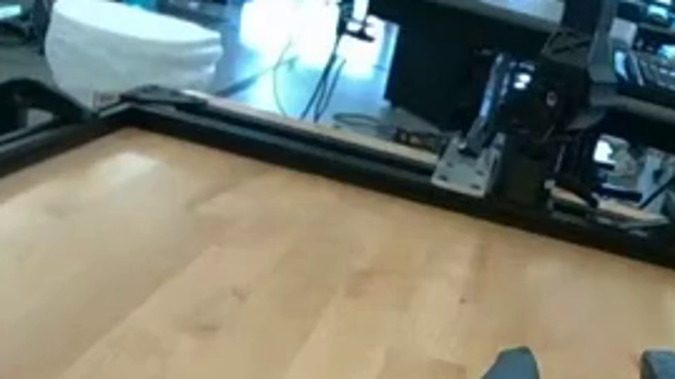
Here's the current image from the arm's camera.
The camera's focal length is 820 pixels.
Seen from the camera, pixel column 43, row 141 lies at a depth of 0.687 m.
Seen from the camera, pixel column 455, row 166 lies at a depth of 0.802 m.
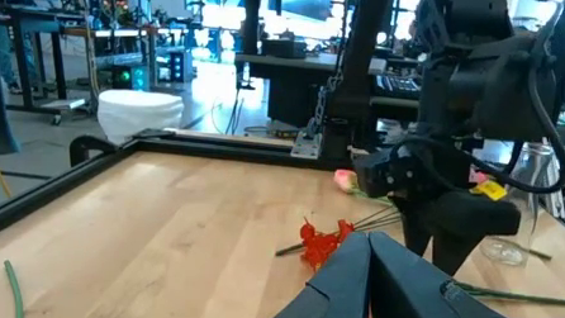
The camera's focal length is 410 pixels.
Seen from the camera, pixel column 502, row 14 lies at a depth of 0.346 m.
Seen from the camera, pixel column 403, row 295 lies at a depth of 0.071 m.
